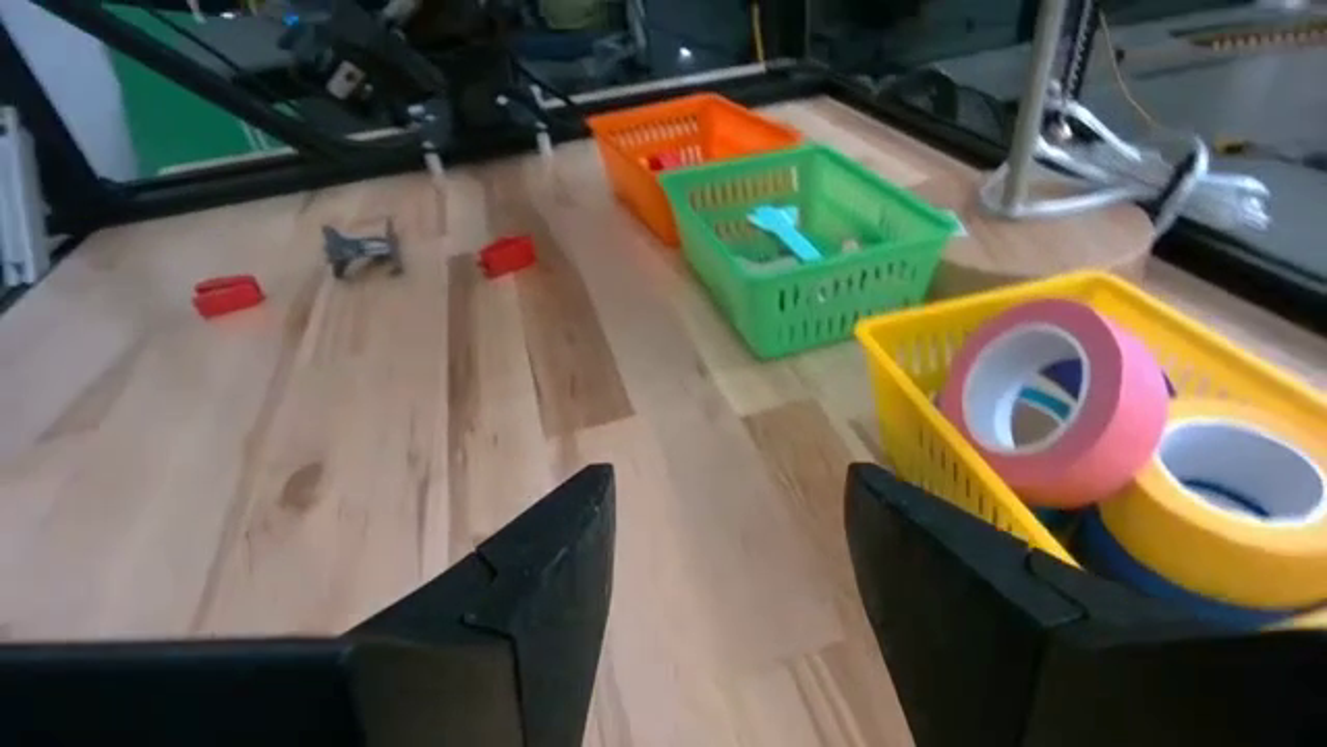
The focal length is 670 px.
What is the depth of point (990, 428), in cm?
22.3
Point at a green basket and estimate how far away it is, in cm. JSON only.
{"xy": [795, 303], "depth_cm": 32.0}
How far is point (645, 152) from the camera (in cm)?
55.5
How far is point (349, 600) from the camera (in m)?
0.248
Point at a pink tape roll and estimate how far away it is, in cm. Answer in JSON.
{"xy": [1081, 463], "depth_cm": 18.4}
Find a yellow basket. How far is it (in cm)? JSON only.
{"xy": [909, 339], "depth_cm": 26.5}
